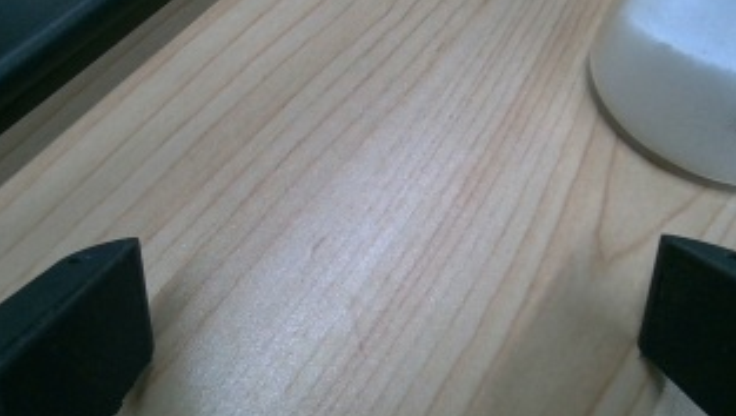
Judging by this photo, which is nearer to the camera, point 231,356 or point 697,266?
point 697,266

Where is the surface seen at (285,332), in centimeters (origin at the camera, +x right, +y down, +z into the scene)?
(-2.1, 3.2, 12.9)

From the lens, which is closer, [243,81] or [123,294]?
[123,294]

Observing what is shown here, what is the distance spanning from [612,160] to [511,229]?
0.041m

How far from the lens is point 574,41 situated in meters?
0.181

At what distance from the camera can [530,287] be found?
0.453 ft

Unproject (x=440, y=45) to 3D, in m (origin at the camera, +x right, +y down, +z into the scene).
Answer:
(0.024, -0.055, 0.177)

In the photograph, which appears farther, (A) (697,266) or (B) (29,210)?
(B) (29,210)

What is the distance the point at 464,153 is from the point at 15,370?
4.99 inches

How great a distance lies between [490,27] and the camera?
182 millimetres

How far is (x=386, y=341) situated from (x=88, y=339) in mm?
75

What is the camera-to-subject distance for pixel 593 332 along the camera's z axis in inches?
5.25

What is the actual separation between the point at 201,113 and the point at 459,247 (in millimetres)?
88

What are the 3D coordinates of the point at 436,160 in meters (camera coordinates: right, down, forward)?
(0.020, -0.014, 0.155)

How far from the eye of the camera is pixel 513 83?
0.561 feet

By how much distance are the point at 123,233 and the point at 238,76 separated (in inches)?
2.45

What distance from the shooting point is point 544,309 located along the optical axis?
136mm

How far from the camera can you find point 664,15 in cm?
14.2

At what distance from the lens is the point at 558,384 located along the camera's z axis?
0.127m

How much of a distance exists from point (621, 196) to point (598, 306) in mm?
36

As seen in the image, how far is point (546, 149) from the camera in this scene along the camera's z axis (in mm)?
159
